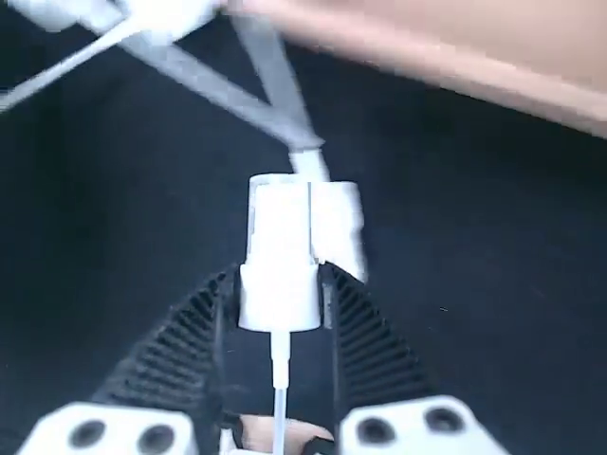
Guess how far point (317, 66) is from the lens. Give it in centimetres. 16.8
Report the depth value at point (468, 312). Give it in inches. 8.0
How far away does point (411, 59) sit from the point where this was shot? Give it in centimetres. 16.5
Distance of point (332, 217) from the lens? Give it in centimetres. 18.3
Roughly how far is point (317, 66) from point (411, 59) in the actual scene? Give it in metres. 0.036
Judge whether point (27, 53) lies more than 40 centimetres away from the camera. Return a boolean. False
